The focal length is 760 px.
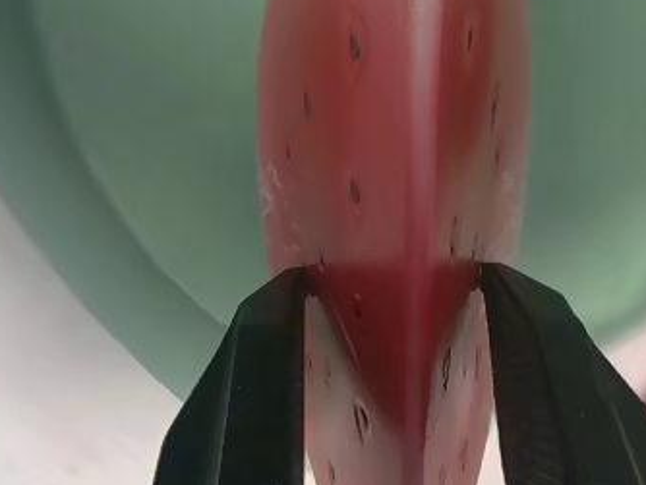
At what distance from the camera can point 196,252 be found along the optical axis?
17.4 cm

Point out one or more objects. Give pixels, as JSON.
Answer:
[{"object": "melon", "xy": [395, 74]}]

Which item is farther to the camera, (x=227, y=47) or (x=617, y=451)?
(x=227, y=47)

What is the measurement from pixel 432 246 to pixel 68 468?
12.9 centimetres

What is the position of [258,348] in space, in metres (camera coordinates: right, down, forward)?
(-0.009, 0.014, 0.102)

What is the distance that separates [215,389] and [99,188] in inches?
3.17

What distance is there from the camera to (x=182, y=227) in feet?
0.56

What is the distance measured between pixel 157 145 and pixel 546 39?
0.09 m

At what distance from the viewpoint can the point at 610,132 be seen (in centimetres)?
19.3

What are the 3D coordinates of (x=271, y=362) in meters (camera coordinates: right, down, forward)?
(-0.007, 0.016, 0.099)

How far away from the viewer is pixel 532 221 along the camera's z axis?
19.9 cm

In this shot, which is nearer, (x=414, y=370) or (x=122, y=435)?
(x=414, y=370)

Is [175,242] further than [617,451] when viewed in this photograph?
Yes

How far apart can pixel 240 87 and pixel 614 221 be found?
0.11 meters

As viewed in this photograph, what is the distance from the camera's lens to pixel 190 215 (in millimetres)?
170

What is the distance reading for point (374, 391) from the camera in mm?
117

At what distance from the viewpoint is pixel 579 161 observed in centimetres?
19.4

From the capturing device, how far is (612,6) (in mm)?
177
